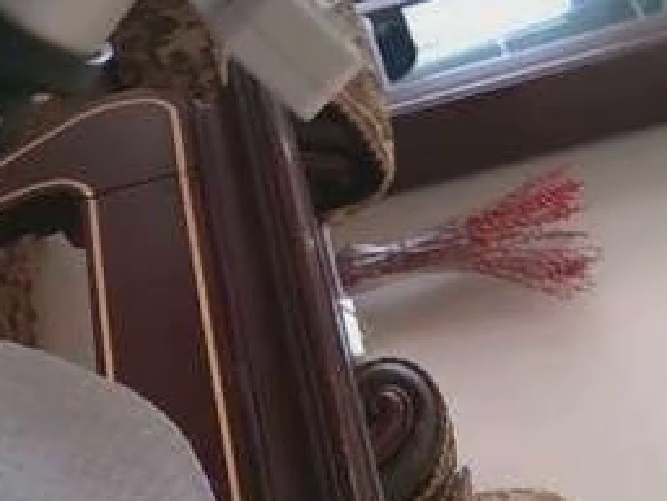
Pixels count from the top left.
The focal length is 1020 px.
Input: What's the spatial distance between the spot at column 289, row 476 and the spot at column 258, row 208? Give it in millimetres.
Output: 249 mm
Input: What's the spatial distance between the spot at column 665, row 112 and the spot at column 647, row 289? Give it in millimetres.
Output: 599 mm
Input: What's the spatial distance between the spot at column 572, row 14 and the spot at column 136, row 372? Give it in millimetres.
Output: 2723 mm
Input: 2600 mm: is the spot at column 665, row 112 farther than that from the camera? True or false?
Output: True
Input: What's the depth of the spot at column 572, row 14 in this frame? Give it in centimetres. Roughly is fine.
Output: 329 cm
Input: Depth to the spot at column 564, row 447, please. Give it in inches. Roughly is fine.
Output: 115 in
